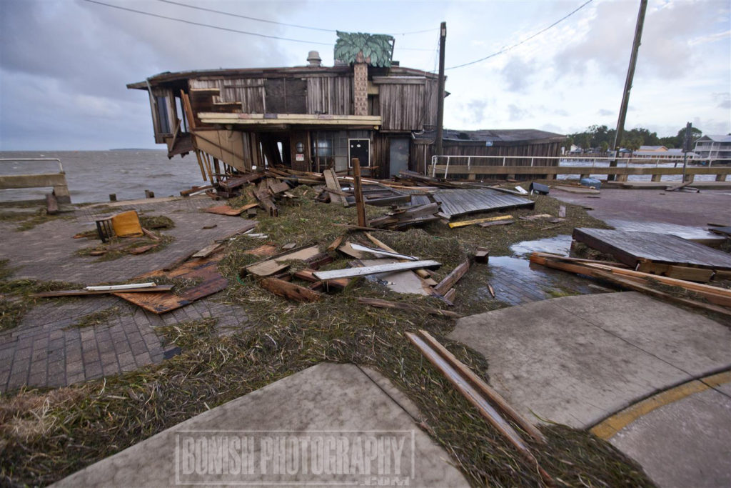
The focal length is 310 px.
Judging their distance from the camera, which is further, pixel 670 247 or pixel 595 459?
pixel 670 247

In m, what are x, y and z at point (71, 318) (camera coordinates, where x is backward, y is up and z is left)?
(-3.74, -0.89, 3.54)

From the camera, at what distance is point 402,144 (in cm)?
2039

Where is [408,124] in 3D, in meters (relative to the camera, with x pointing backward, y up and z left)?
(-19.94, 7.66, -2.78)

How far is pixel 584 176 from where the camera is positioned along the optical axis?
21.6m

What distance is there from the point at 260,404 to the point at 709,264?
21.4 feet

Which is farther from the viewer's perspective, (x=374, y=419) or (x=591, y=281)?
(x=591, y=281)

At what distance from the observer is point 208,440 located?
2.03 metres

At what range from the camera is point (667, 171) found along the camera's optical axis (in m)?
19.4

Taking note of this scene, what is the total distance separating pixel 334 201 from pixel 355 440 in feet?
30.3

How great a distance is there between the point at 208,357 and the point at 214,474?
1.23m

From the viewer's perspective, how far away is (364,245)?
5.57 meters

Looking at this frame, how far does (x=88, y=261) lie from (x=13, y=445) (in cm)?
495

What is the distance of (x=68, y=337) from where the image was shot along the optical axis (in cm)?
333

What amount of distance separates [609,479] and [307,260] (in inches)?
166

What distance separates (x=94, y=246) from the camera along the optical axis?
6676 millimetres

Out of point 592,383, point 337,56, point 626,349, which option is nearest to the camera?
point 592,383

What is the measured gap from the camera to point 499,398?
2.24 meters

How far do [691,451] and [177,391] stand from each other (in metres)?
3.59

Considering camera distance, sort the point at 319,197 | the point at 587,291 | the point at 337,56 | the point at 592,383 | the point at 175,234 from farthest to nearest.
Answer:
the point at 337,56 → the point at 319,197 → the point at 175,234 → the point at 587,291 → the point at 592,383

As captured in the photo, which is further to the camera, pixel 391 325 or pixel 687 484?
pixel 391 325

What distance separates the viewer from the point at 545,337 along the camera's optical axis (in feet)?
10.5

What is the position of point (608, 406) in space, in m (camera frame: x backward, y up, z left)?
(-2.29, -1.20, -1.80)
